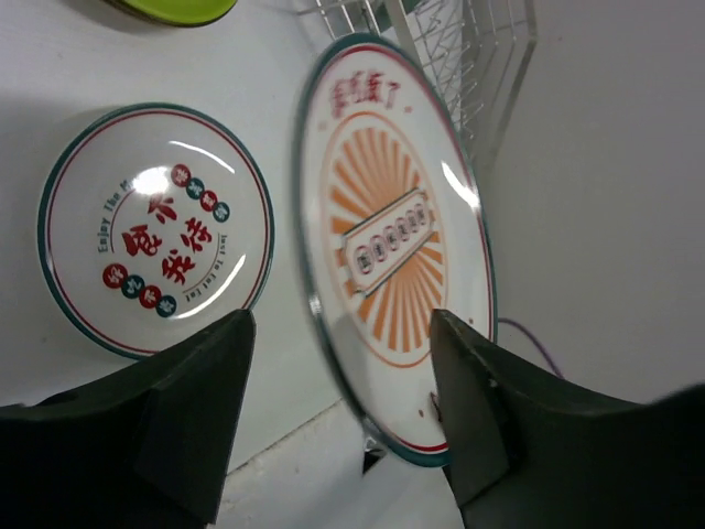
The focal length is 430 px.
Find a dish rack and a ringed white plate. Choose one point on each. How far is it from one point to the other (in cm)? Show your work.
Dish rack: at (470, 46), depth ~ 73.8 cm
Ringed white plate: at (155, 226), depth ~ 29.5 cm
Gap across the image ~ 49.0 cm
Depth gap = 73.8 - 29.5 = 44.3 cm
Distance = sqrt(gap across the image**2 + depth gap**2) = sqrt(49.0**2 + 44.3**2) = 66.1 cm
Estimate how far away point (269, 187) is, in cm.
38.8
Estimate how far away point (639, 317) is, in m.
0.715
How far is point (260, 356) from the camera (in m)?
0.397
